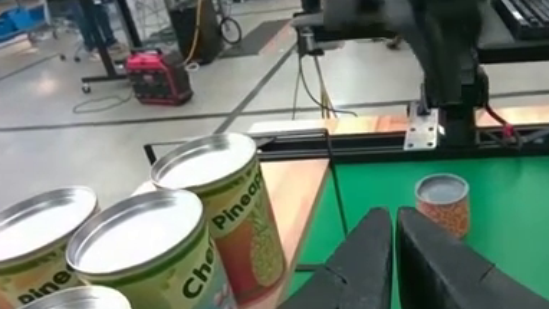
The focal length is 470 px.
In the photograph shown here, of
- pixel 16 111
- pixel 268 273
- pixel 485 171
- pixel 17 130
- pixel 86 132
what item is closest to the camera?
pixel 268 273

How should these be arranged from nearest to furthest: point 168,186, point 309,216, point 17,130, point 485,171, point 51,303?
point 51,303, point 168,186, point 309,216, point 485,171, point 17,130

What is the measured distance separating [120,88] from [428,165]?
4.031 metres

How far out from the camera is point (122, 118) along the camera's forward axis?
3677 mm

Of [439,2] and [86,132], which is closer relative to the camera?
[439,2]

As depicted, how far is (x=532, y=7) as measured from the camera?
3.254 feet

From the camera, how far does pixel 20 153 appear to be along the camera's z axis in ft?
11.402

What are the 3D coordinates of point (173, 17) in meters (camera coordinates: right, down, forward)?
(-0.898, -1.247, 4.419)

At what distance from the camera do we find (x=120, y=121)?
11.899ft

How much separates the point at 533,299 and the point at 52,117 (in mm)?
4348

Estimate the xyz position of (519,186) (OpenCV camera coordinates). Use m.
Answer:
(0.332, 0.044, 0.587)

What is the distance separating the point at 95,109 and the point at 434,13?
393.6cm

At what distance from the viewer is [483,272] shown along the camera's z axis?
68mm

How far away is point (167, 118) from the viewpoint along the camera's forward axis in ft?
11.512

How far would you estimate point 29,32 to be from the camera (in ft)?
18.987

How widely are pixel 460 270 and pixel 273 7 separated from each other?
19.201ft

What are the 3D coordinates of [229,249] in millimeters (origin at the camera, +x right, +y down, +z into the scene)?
(-26, 58, 295)

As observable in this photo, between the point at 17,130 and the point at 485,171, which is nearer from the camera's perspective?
the point at 485,171

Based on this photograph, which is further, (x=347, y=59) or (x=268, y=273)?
(x=347, y=59)

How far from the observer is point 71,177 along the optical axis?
2.948m

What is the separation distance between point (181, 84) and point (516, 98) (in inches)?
94.72

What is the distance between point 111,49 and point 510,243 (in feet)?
15.122

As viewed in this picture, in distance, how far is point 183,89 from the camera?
12.113 feet
